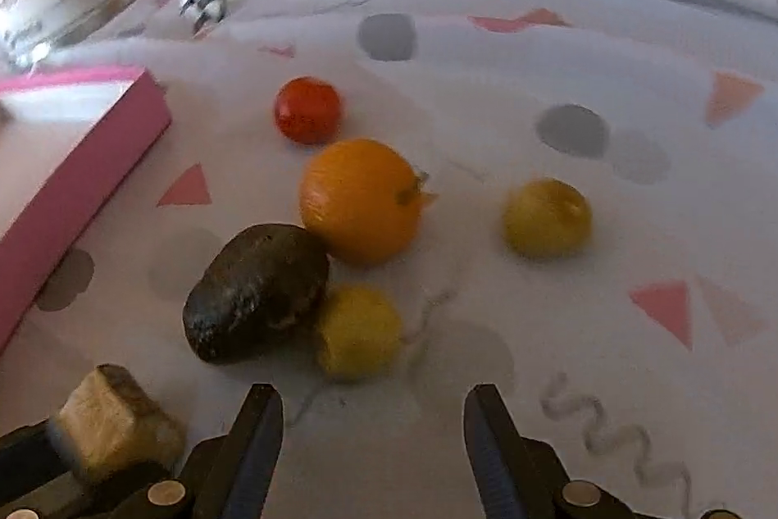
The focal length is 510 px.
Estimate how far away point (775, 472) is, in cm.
10.1
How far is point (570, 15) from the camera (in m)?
0.242
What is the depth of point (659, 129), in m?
0.183
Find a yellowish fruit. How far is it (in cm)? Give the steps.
Position in the image: (359, 331)
Edges: (359, 284), (359, 380)
Size in pixels = 380 - 284 = 96 px
Real size ≈ 2.6 cm
Distance from the camera = focal length * real size / size in pixels = 510 * 2.6 / 96 = 13.8 cm
